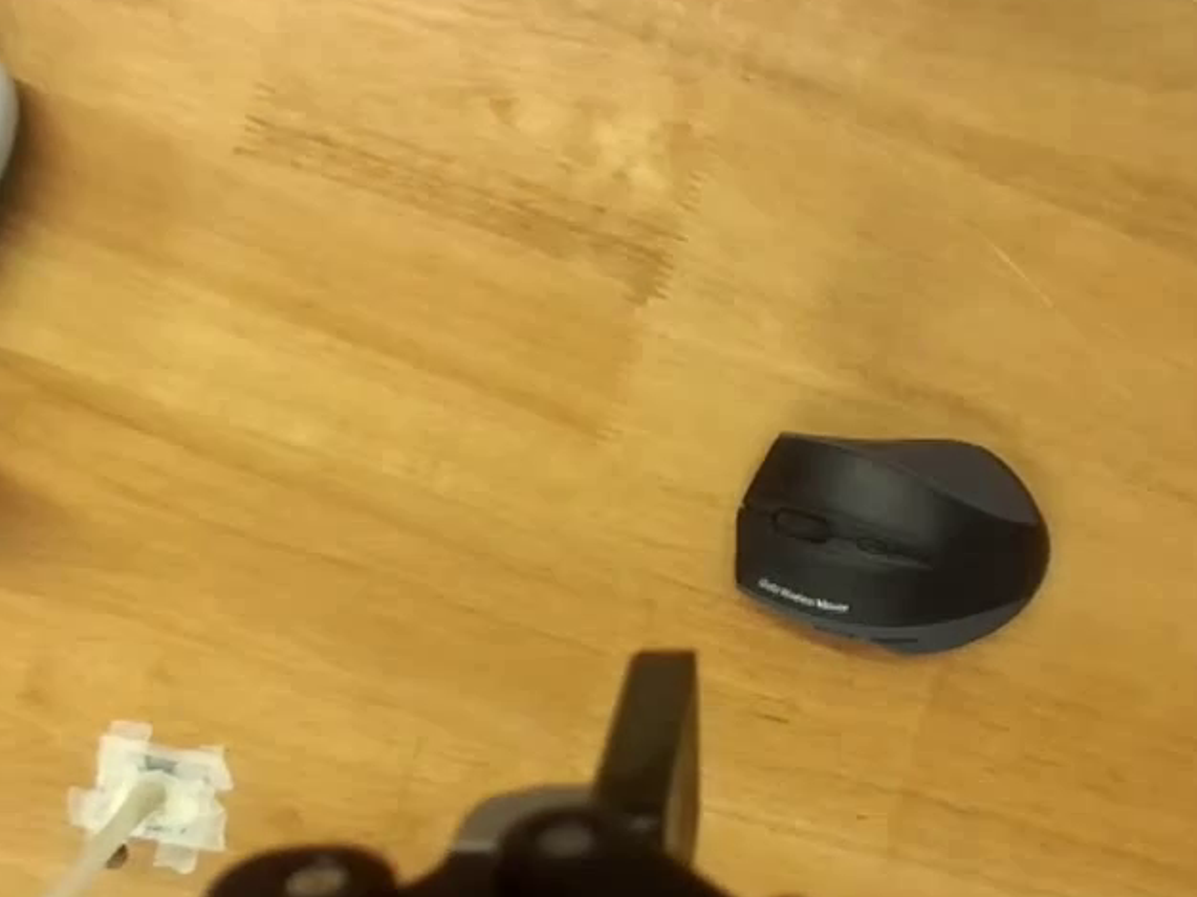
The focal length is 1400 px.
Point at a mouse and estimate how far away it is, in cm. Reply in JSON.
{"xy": [892, 546], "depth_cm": 43.4}
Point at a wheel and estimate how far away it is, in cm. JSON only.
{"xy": [800, 525], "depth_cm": 43.6}
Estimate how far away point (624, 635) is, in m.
0.47
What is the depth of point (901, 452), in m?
0.45
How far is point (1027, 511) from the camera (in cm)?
45.8
